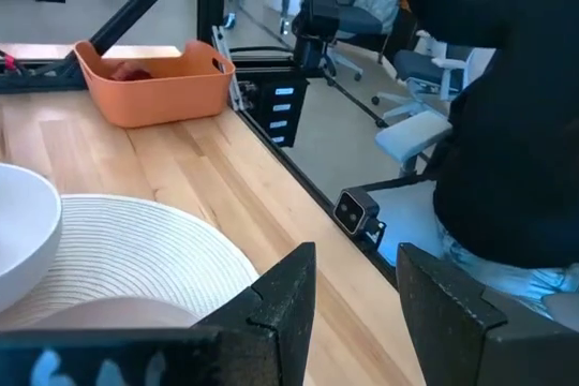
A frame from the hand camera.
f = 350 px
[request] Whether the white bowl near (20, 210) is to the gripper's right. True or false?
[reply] false
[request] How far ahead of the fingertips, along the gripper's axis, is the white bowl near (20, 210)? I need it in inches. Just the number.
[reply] 7.5
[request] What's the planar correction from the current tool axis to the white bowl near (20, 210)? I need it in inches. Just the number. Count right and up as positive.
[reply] -11.3, -2.5
